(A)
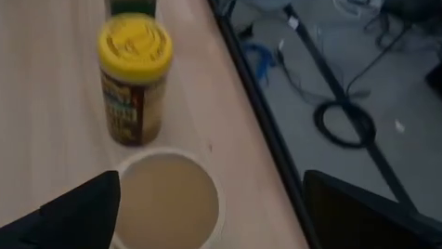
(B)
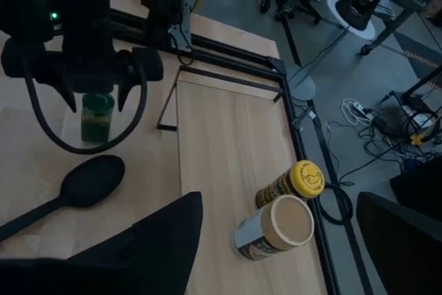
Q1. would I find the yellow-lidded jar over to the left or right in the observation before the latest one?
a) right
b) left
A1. b)

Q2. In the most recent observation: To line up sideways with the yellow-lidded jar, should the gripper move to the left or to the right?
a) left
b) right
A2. b)

